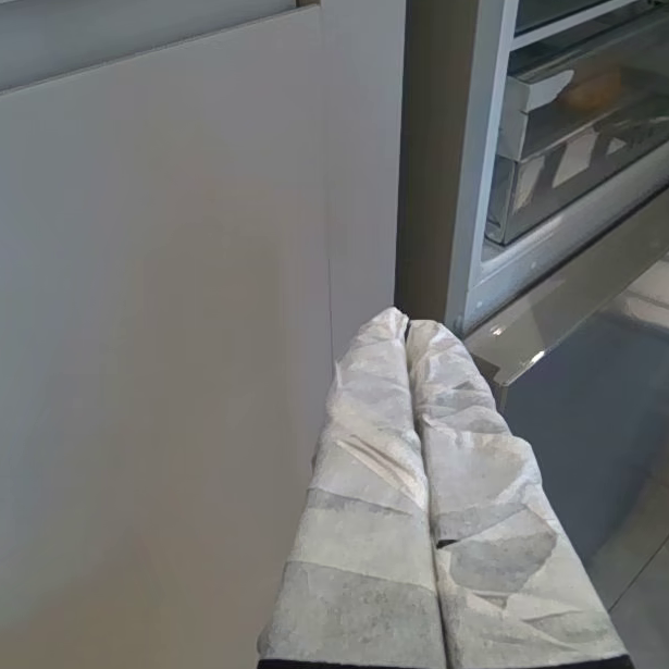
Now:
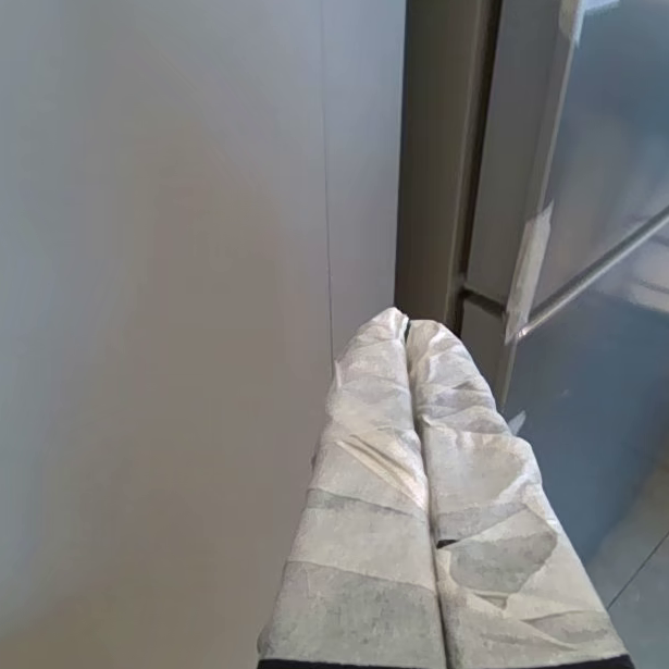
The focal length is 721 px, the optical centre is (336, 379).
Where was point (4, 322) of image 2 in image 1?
[39, 396]
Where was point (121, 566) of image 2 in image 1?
[138, 602]
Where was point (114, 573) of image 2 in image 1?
[132, 609]
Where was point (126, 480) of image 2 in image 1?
[144, 525]
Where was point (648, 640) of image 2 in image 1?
[641, 651]
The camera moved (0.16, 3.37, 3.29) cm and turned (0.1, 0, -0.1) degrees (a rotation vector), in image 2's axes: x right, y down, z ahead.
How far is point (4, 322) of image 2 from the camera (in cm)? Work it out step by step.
In image 1: (39, 396)
Lens distortion: small
Without the rotation = (39, 396) rotated by (-0.1, 0, 0.1) degrees = (39, 397)
Parallax in y = 397 - 322 = 75 px
Pixels from centre = 397 - 379 = 18 px
Depth = (focal length * move down - pixels from centre * move ahead) / parallax = (721 * 3.37 - 18 * 3.29) / 75 = (2429.77 - 59.22) / 75 = 2370.55 / 75 = 31.6 cm
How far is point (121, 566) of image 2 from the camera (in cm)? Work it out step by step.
In image 1: (138, 602)
Lens distortion: small
Without the rotation = (138, 602) rotated by (-0.1, 0, 0.1) degrees = (138, 603)
Parallax in y = 603 - 566 = 37 px
Pixels from centre = 603 - 379 = 224 px
Depth = (focal length * move down - pixels from centre * move ahead) / parallax = (721 * 3.37 - 224 * 3.29) / 37 = (2429.77 - 736.96) / 37 = 1692.81 / 37 = 45.8 cm
